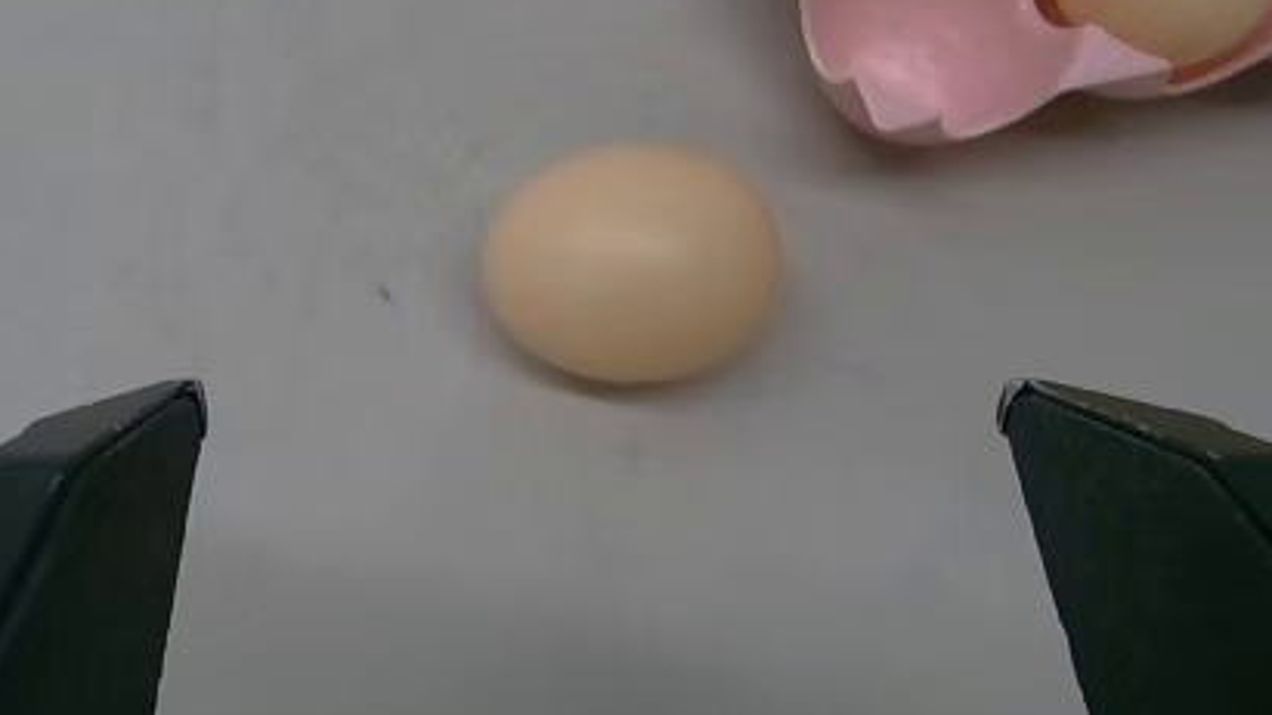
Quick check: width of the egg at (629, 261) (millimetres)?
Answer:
around 47 mm
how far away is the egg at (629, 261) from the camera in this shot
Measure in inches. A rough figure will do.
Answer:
around 7 in
